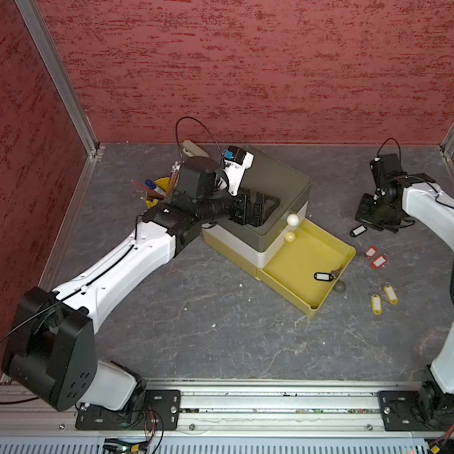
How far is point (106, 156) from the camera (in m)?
1.217
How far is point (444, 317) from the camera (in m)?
0.882
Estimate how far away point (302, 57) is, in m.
1.016
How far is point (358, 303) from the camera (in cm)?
90.2
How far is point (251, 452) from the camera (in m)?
0.715
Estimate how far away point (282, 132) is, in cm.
123.2
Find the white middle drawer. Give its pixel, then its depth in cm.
(233, 239), 84.7 cm
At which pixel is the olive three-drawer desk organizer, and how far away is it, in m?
(251, 247), 0.828 m
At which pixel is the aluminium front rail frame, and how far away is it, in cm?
(220, 423), 74.4 cm
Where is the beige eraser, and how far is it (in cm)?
(189, 148), 118.4 cm
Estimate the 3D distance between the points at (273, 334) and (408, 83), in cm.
78.6
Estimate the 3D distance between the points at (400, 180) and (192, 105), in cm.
68.1
